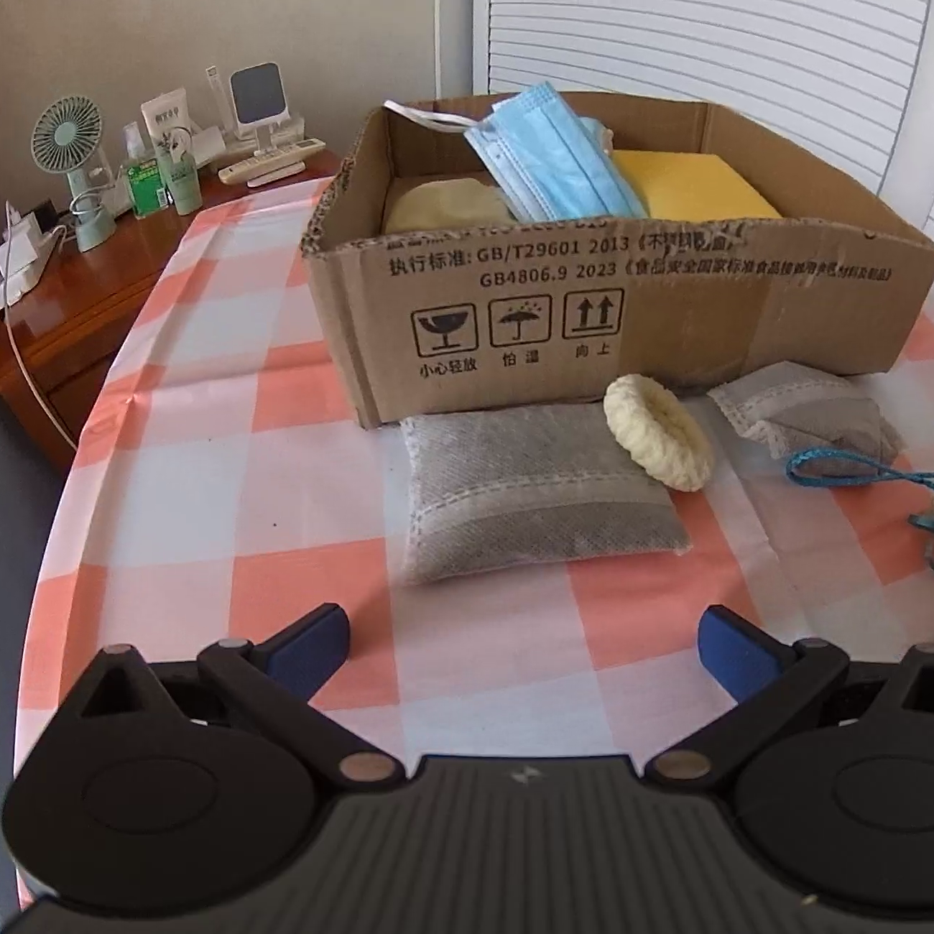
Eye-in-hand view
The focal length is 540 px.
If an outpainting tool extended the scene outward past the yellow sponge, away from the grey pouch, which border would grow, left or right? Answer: Right.
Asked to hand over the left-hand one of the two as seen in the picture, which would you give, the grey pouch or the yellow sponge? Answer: The grey pouch.
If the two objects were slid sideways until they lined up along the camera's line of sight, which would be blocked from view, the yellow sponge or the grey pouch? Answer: The yellow sponge.
